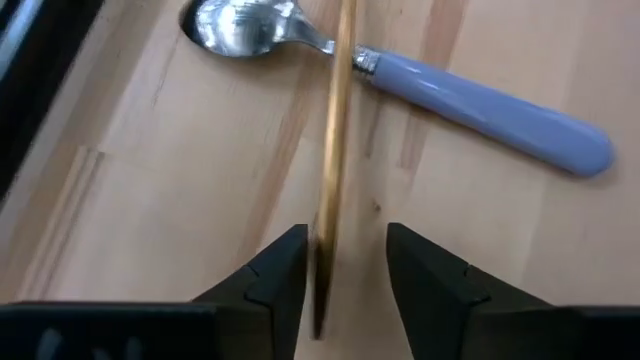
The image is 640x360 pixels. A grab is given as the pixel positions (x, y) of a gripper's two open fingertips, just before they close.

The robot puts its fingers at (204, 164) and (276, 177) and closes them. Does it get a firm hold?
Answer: No

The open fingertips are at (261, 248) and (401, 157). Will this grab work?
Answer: No

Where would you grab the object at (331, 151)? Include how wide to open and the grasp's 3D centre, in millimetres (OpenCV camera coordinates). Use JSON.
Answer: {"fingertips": [[290, 168], [377, 176]], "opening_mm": 30, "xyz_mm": [4, -4, 109]}

